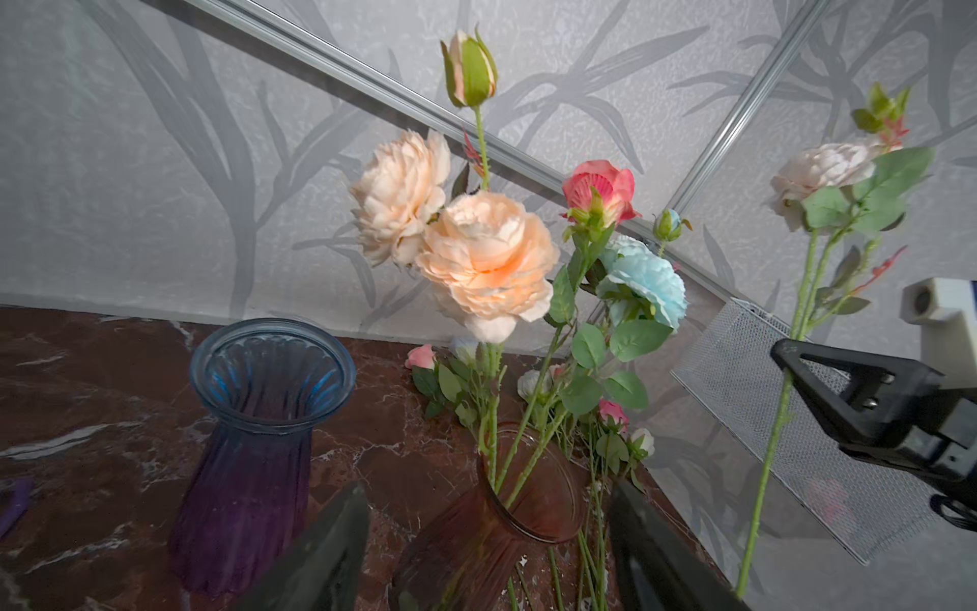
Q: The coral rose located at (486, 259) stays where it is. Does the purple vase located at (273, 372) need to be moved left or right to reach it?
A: Right
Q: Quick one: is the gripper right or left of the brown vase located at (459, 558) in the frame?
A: Right
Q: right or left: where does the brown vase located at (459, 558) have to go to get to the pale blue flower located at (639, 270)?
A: Right
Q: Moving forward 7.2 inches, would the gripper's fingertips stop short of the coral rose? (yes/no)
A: No
